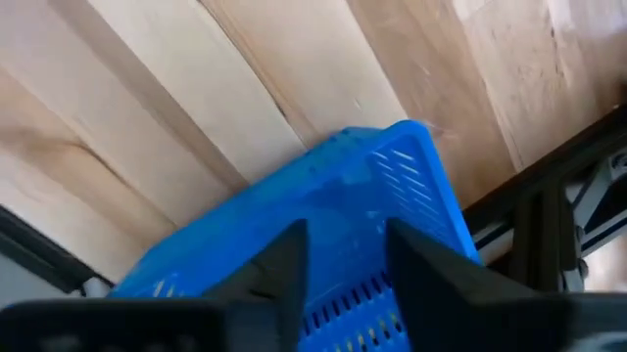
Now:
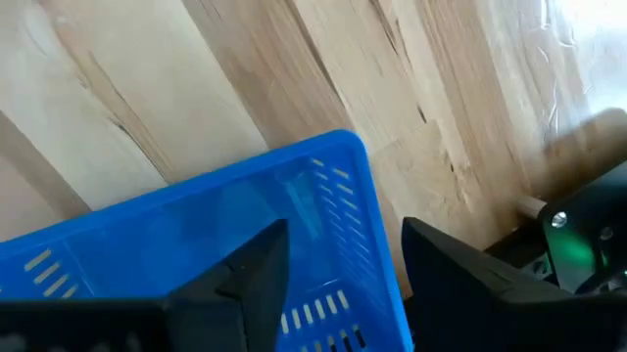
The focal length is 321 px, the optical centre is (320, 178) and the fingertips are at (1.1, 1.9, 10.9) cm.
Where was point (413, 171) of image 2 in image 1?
[509, 38]
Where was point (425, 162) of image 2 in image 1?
[523, 27]
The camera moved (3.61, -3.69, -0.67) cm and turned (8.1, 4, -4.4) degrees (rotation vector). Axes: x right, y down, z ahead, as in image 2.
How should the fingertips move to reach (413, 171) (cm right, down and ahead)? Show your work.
In image 1: (509, 38)
Lens distortion: small
With the camera's turn undone = (509, 38) rotated by (-8.1, -4, 4.4) degrees = (480, 106)
Parallax in x = 480 - 413 = 67 px
Pixels from centre = 480 - 320 = 160 px
Depth = (focal length · move right - pixels from centre · move ahead) / parallax = (321 · 3.61 - 160 · (-0.67)) / 67 = (1158.81 - (-107.2)) / 67 = 1266.01 / 67 = 18.9 cm
Right of the camera = (x - centre x) · depth / focal length = (413 - 320) · 18.9 / 321 = 5.5 cm
Down from the camera = (y - centre y) · depth / focal length = (171 - 178) · 18.9 / 321 = -0.4 cm
From the fingertips = (right, down, depth) - fingertips = (5.5, -0.4, 18.9) - (1.1, 1.9, 10.9) = (4.4, -2.3, 8.0) cm
Between the fingers? no
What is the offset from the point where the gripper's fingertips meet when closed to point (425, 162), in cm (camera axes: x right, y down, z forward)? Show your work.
In image 1: (523, 27)
Lens distortion: small
With the camera's turn undone = (523, 27) rotated by (-8.1, -4, 4.4) degrees = (492, 97)
Parallax in x = 492 - 425 = 67 px
Pixels from centre = 492 - 320 = 172 px
Depth = (focal length · move right - pixels from centre · move ahead) / parallax = (321 · 3.61 - 172 · (-0.67)) / 67 = (1158.81 - (-115.24)) / 67 = 1274.05 / 67 = 19.0 cm
Right of the camera = (x - centre x) · depth / focal length = (425 - 320) · 19.0 / 321 = 6.2 cm
Down from the camera = (y - centre y) · depth / focal length = (162 - 178) · 19.0 / 321 = -0.9 cm
From the fingertips = (right, down, depth) - fingertips = (6.2, -0.9, 19.0) - (1.1, 1.9, 10.9) = (5.1, -2.8, 8.1) cm
Between the fingers? no
